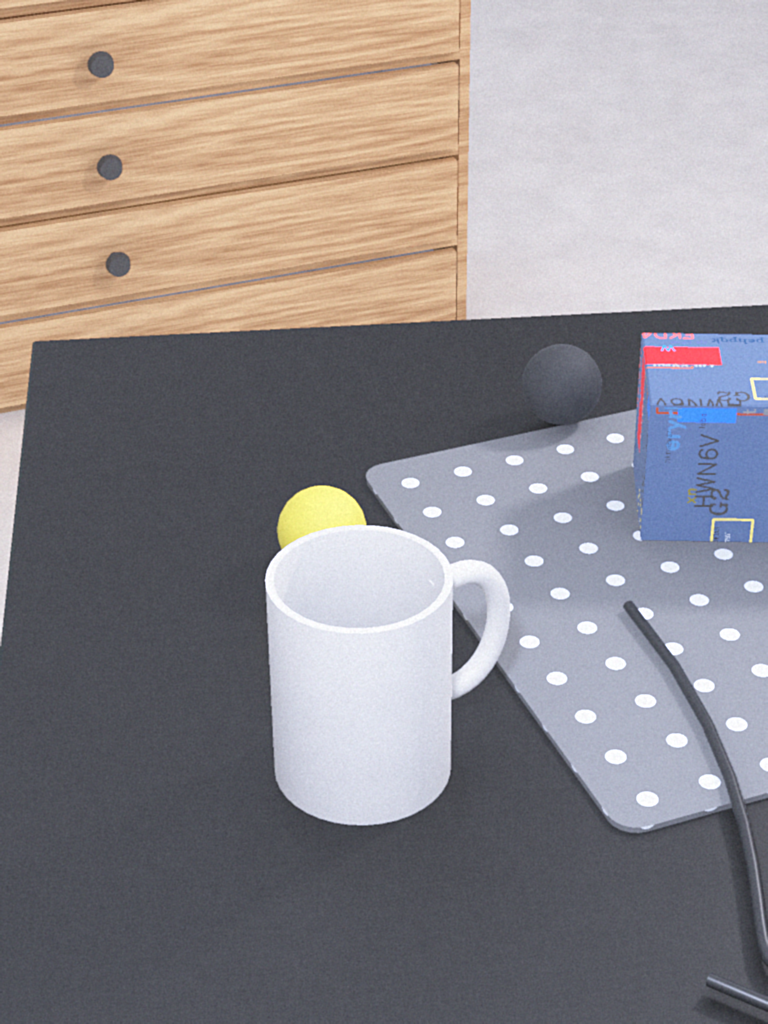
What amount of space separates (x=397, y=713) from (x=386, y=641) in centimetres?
3.7

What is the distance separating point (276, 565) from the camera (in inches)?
33.53

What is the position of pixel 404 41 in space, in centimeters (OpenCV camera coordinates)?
(2.2, -51.1, 227.7)

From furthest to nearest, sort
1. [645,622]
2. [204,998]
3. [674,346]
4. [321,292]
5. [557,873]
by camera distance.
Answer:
[321,292] → [674,346] → [645,622] → [557,873] → [204,998]

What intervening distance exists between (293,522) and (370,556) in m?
0.121

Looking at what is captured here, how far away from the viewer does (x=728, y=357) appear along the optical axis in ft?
3.372

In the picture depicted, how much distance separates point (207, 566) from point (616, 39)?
2456mm

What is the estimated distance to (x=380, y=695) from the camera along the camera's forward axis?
0.831m

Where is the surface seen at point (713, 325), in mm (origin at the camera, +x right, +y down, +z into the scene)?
(193, -109, 1226)

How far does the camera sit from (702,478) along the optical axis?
101.3 cm

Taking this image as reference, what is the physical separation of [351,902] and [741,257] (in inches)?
77.04

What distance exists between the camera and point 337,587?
2.911 ft

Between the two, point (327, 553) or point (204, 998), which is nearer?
point (204, 998)

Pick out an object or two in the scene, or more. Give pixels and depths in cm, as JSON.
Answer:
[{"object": "ball", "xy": [561, 384], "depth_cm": 110.0}]

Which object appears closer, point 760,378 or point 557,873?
point 557,873

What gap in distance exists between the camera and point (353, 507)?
3.284 ft

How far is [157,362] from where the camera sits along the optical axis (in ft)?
3.920

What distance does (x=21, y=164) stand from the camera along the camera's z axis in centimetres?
219.9
